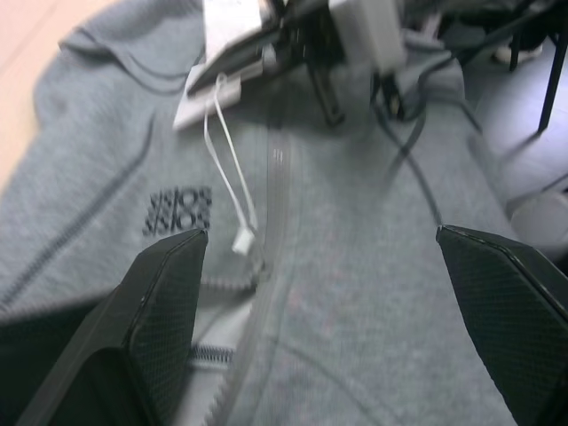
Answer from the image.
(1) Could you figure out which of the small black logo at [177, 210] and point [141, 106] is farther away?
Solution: point [141, 106]
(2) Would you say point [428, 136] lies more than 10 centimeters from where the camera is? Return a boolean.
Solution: true
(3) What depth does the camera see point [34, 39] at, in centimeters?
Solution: 30.3 centimeters
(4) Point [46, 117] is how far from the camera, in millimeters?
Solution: 239 millimeters
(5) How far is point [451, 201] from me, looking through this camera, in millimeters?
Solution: 219 millimeters
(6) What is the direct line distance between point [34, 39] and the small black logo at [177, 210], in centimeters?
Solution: 25.4 centimeters
